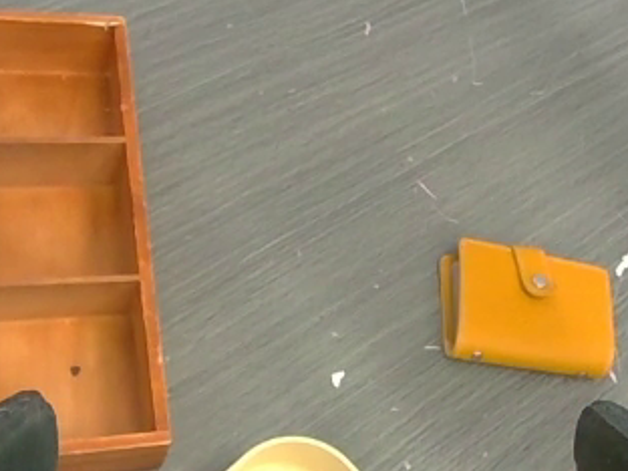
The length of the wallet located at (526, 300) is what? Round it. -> 11 centimetres
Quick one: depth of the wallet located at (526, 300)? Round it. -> 54 centimetres
